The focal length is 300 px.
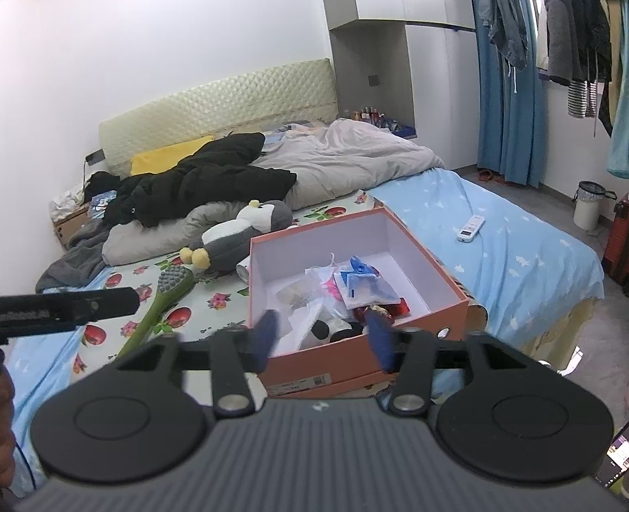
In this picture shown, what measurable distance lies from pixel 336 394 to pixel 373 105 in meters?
2.33

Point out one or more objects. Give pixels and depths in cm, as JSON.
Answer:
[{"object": "orange shoebox", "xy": [445, 282], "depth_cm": 42.2}, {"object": "small panda toy", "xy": [323, 330], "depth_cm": 46.5}, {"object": "green long-handled brush", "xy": [164, 294], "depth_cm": 66.1}]

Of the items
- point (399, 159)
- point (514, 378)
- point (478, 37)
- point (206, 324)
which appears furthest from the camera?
point (478, 37)

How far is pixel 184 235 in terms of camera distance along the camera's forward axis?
88.7cm

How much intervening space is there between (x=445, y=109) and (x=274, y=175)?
1757mm

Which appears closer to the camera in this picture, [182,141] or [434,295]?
[434,295]

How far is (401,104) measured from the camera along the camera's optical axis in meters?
1.98

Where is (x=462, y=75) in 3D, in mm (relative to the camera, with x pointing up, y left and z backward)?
(1399, -1153, -1814)

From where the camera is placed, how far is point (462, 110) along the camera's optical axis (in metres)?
1.97

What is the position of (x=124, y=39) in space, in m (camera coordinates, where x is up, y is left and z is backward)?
(1.590, 1.434, -1.440)

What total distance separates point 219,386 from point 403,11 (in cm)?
224.1

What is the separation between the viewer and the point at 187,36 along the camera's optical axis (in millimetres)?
1606

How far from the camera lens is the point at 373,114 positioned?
2117 mm

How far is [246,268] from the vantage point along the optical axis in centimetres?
66.6

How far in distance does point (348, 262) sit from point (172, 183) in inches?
26.99

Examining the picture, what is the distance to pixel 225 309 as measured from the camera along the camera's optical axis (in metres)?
0.64

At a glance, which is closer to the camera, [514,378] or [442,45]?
[514,378]

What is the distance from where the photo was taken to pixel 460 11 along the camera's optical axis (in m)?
1.50
